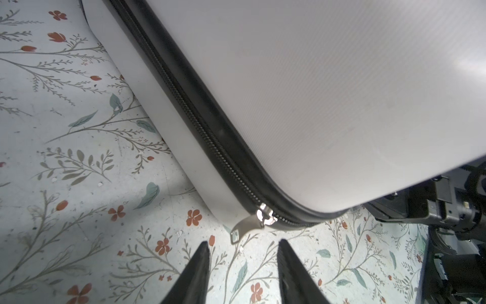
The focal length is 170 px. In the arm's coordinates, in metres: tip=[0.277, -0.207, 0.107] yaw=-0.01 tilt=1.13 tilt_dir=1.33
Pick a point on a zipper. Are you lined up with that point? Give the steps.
Zipper: at (198, 124)
Going straight down, the gripper lands at: (198, 263)
Error right in the picture ≈ -0.037 m
Error up in the picture ≈ 0.061 m
Picture right, in the arm's axes = (cos(yaw), sin(yaw)) = (cos(-0.01), sin(-0.01)) = (1.000, -0.010)
Picture up, in the arm's axes = (-sin(yaw), cos(yaw)) = (0.010, 1.000)
Move = error right × picture right + error up × picture up = -0.037 × (1.000, -0.010) + 0.061 × (0.010, 1.000) = (-0.036, 0.061) m
New position = tip + move = (0.277, -0.207) + (-0.036, 0.061) = (0.241, -0.146) m
Distance to move = √((-0.036)² + 0.061²) = 0.071 m
Lined up (within 0.02 m)? 0.071 ≥ 0.02, so no
